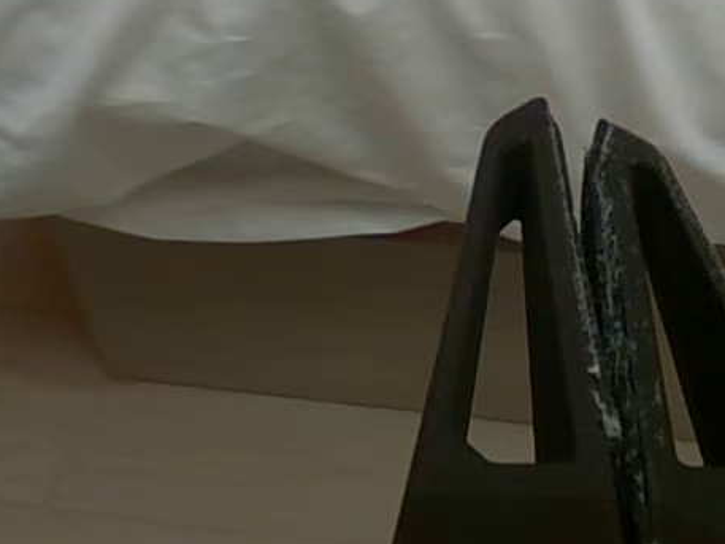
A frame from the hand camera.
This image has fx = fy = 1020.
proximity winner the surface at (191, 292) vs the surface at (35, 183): the surface at (35, 183)
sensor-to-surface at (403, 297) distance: 80.0 cm
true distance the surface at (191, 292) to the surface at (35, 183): 30.4 cm
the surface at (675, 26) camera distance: 43.7 cm
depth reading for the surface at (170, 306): 87.9 cm
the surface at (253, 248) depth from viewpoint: 79.4 cm
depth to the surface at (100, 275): 86.1 cm
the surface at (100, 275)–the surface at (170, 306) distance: 6.0 cm
